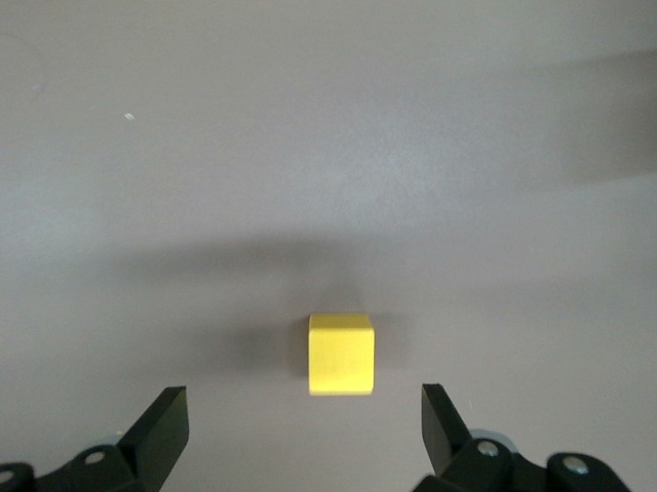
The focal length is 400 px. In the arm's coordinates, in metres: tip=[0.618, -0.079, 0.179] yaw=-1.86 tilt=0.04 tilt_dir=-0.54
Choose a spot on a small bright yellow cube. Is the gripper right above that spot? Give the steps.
Small bright yellow cube: at (341, 337)
Where the gripper would land: (314, 300)
Gap right in the image ≈ 0.021 m
Gap up in the image ≈ -0.018 m
Image right, in the arm's axes = (cos(yaw), sin(yaw)) = (cos(-1.86), sin(-1.86)) = (-0.285, -0.958)
Image up, in the arm's axes = (-sin(yaw), cos(yaw)) = (0.958, -0.285)
Move = gap right * image right + gap up * image up = 0.021 * (-0.285, -0.958) + (-0.018) * (0.958, -0.285) = (-0.023, -0.015) m
Target = tip + move = (0.618, -0.079) + (-0.023, -0.015) = (0.595, -0.094) m
Distance to move = sqrt((-0.023)^2 + (-0.015)^2) = 0.027 m
Lined up (within 0.02 m)? 0.027 >= 0.02, so no
